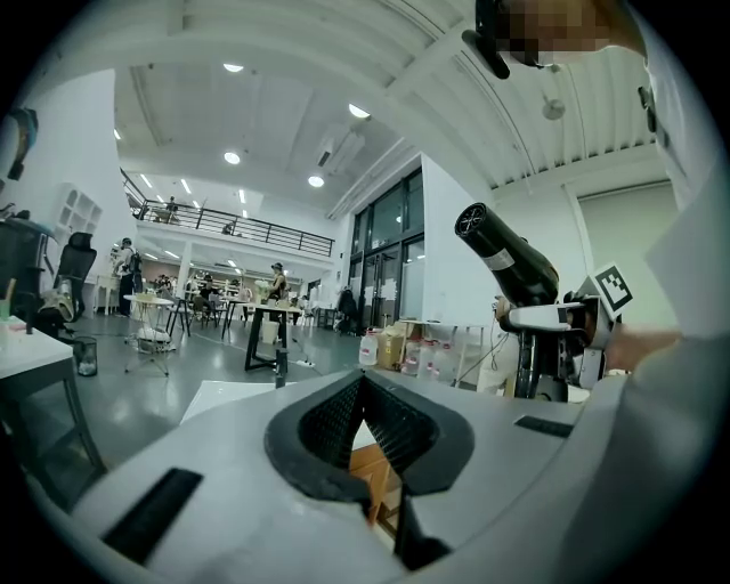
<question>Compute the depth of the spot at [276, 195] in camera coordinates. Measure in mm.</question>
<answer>around 5477 mm</answer>
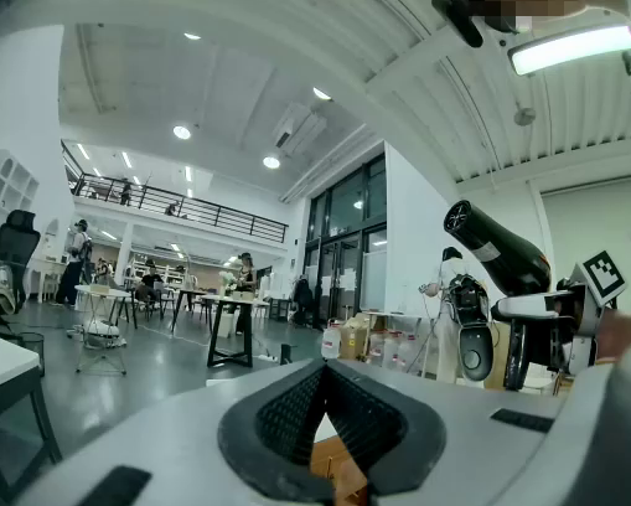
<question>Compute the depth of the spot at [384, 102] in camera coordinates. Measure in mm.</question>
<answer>around 1298 mm</answer>
